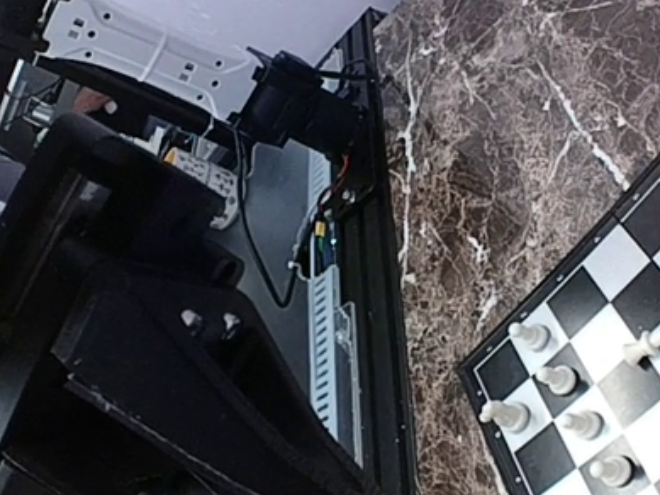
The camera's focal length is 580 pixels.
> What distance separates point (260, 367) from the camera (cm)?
around 13.8 cm
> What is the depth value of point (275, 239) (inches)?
around 27.8 in
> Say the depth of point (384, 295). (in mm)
around 485 mm
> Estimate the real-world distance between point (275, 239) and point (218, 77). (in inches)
around 10.1 in
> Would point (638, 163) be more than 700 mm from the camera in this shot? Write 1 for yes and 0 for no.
0
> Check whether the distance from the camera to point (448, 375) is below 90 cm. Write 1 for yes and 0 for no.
1
